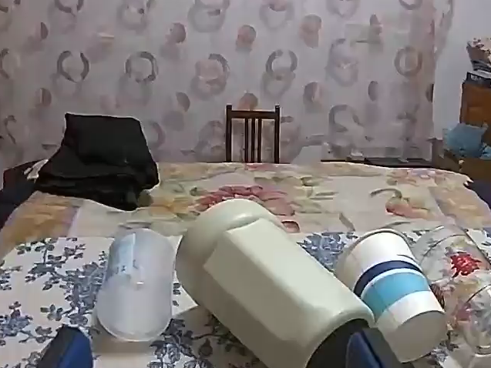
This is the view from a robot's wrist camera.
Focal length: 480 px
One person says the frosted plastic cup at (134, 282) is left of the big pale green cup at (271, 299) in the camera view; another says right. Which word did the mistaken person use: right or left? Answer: right
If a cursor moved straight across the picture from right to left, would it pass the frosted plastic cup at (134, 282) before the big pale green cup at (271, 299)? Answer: no
